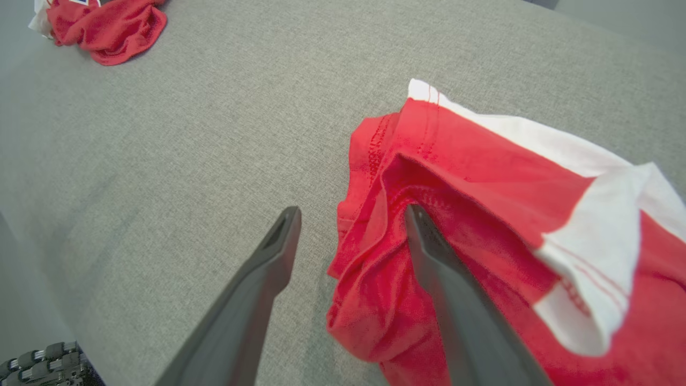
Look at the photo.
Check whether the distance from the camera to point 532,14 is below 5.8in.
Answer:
No
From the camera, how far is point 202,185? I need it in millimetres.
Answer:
197mm.
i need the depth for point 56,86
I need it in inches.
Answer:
Depth: 11.2in.
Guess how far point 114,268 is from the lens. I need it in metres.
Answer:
0.193m from the camera.
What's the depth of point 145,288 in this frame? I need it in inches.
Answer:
Maybe 7.2in.
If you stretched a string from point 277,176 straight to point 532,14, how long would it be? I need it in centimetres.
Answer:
Around 27.6cm, point to point.
